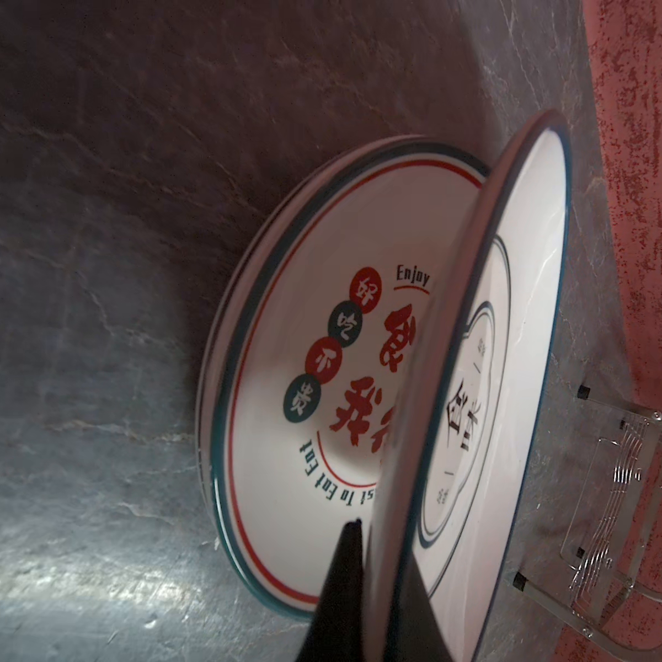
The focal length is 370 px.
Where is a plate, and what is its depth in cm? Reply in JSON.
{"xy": [322, 313], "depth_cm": 14.0}
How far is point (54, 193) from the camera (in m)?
0.099
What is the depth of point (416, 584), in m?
0.072
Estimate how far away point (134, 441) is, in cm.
12.6
